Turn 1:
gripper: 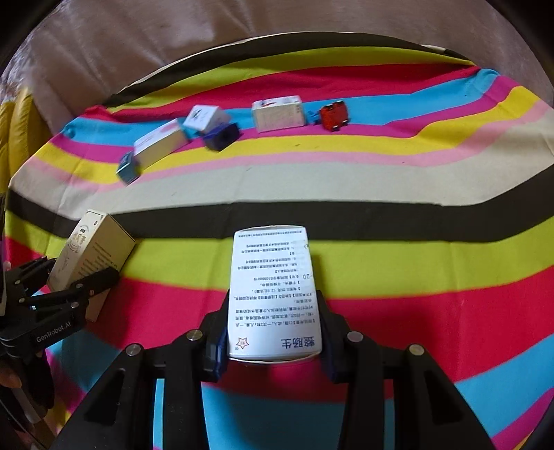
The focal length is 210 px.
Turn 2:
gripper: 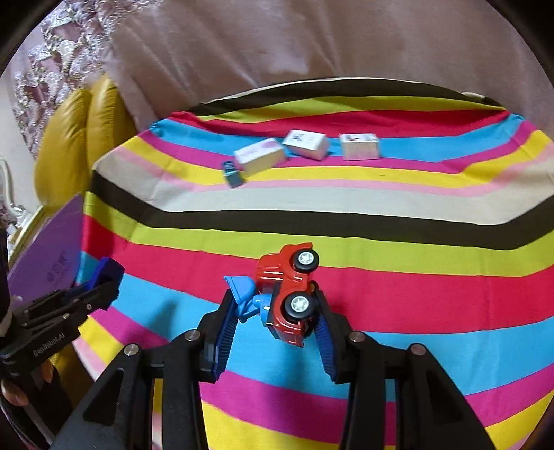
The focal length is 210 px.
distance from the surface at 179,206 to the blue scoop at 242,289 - 34.7 centimeters
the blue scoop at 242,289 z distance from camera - 10.8 centimeters
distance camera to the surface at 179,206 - 39.5 centimeters
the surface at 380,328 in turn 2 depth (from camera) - 16.4 centimeters
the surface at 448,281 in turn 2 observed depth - 16.7 centimeters
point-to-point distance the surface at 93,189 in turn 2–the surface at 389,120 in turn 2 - 62.0 centimeters
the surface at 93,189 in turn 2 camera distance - 29.6 centimeters
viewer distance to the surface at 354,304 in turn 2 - 18.7 centimeters
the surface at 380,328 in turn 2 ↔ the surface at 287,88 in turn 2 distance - 46.2 centimeters
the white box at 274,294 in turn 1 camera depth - 8.7 centimeters
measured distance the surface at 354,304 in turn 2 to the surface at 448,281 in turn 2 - 11.3 centimeters
